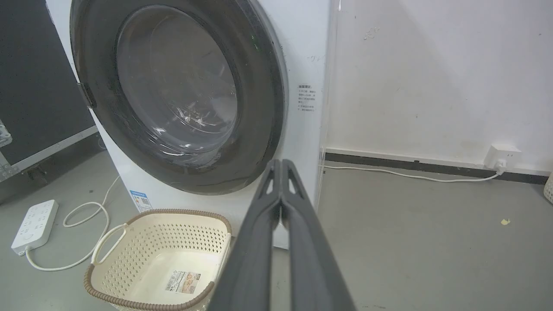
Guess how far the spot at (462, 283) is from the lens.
52.6 centimeters
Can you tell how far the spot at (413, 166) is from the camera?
91.5 centimeters
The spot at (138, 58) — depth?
45.9 centimeters
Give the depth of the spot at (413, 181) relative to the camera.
87.6 centimeters
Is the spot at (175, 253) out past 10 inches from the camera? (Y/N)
Y
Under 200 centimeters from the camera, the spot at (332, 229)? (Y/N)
Y
